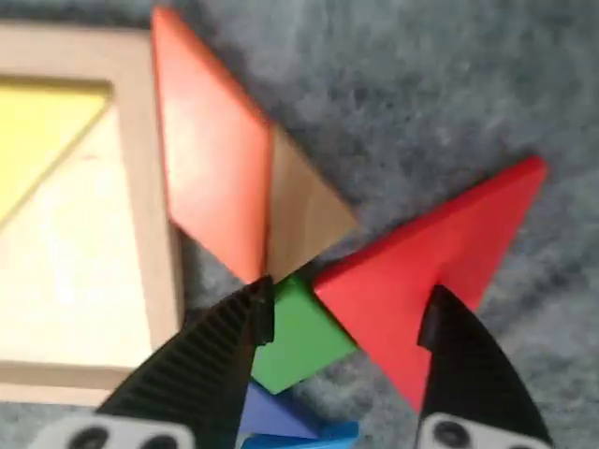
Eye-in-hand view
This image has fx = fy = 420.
Looking through the camera, the spot at pixel 326,128 is about 10.5 centimeters away.
When the spot at pixel 12,36 and the spot at pixel 316,302 are compared by distance to the camera, the closer is the spot at pixel 12,36.
From the lens, the spot at pixel 474,240 is about 11.4 centimeters away.
The straight-line distance between the spot at pixel 534,97 and the spot at pixel 12,36 is 11.6 centimeters.
The estimated depth of the spot at pixel 292,315 from the camera is 12.7 centimeters.
Looking through the camera, the spot at pixel 295,251 is about 11.6 centimeters away.
The scene depth at the spot at pixel 534,97 is 9.9 centimeters.
